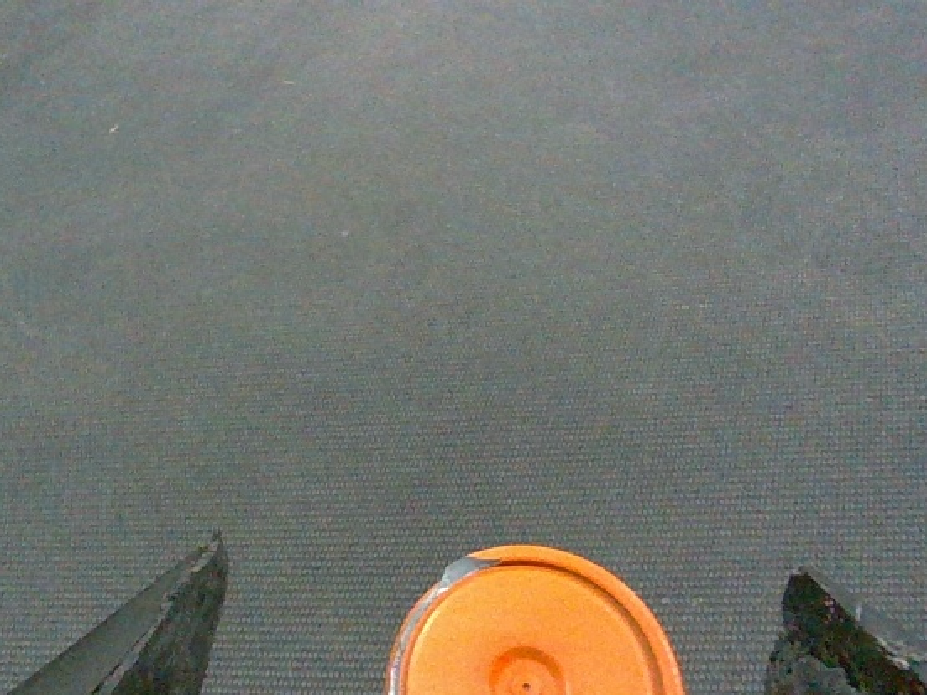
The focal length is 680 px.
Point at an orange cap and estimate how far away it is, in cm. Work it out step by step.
Pixel: (538, 689)
Opposite edges: (388, 675), (680, 675)
Size in pixels = 680 - 388 = 292 px
Physical size ≈ 4.3 cm
Depth = focal length · physical size / size in pixels = 680 · 4.3 / 292 = 10.0 cm
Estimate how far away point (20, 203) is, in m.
0.353
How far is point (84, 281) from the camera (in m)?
0.304
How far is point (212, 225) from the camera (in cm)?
31.8
